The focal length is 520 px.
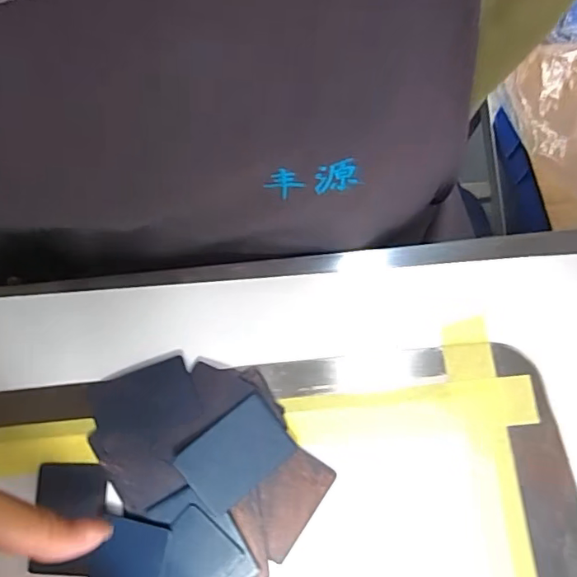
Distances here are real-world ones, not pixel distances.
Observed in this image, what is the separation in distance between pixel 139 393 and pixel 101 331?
0.131 ft

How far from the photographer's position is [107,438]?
247mm

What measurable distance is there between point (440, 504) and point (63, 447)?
18.7cm

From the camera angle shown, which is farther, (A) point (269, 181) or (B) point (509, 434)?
(B) point (509, 434)

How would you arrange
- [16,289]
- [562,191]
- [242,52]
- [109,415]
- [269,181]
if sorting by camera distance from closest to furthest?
[242,52], [269,181], [109,415], [16,289], [562,191]

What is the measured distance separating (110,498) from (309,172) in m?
0.177

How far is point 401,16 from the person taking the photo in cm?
18.5

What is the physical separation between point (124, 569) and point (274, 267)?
169 millimetres

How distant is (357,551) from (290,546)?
0.032 m

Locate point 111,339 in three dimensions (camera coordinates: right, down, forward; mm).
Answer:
(-92, 28, 266)

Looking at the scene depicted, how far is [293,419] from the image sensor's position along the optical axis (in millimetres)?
254

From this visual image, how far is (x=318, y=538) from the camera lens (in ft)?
0.778

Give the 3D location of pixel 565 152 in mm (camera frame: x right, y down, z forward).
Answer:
(226, -106, 458)

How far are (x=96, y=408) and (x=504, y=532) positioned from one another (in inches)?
8.17

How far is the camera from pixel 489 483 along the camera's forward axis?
0.247 metres

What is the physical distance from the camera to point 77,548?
0.643 ft

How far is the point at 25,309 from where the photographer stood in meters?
0.272

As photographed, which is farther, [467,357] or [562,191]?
[562,191]

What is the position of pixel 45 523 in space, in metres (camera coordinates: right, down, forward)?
(-0.094, 0.092, 0.188)

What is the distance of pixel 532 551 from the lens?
237mm

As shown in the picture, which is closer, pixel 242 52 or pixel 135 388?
pixel 242 52

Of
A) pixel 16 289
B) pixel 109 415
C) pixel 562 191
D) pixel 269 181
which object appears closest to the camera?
pixel 269 181

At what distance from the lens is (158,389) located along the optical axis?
25.4cm
